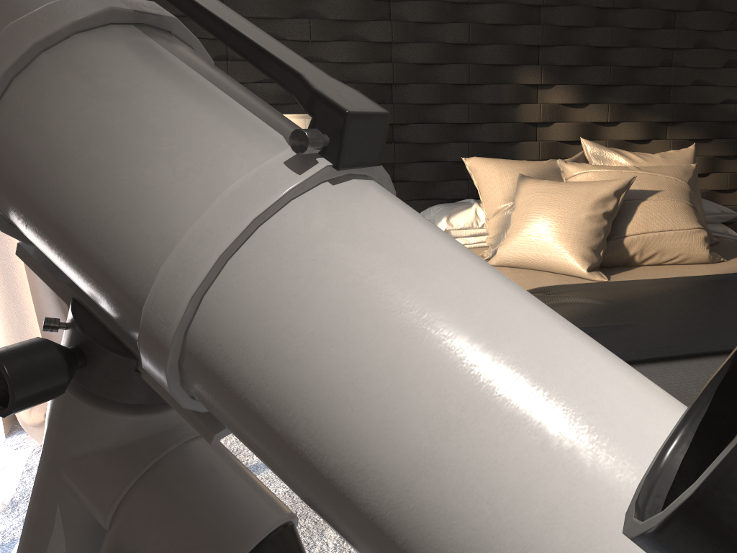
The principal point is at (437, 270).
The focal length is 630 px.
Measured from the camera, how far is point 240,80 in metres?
3.05

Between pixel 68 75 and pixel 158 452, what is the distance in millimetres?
153

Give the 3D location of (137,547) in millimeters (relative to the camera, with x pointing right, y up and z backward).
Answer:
(-123, -114, -259)

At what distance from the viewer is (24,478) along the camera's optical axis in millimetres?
2216

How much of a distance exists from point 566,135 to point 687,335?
195 centimetres

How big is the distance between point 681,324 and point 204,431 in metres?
1.80

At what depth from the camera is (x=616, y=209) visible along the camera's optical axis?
98.5 inches

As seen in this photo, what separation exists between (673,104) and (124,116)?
3773 mm

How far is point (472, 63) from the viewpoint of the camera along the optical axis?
3316 mm

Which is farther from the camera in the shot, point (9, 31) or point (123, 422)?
point (123, 422)

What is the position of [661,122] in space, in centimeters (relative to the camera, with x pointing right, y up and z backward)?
(128, 85, -363)

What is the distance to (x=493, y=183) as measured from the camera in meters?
2.88

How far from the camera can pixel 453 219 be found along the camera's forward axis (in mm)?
3003

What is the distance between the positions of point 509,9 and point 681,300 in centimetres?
192

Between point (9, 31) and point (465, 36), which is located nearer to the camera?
point (9, 31)

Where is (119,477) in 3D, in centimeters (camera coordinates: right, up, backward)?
(-13, -9, -26)

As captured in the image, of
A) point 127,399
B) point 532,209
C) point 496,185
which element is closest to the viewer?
point 127,399

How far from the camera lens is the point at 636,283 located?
2.25m

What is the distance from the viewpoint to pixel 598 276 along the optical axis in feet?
7.80

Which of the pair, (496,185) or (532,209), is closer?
(532,209)

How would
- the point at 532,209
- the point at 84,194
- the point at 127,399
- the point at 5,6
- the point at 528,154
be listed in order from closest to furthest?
1. the point at 84,194
2. the point at 5,6
3. the point at 127,399
4. the point at 532,209
5. the point at 528,154

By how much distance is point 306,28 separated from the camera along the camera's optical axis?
3061mm

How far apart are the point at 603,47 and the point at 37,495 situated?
3597mm
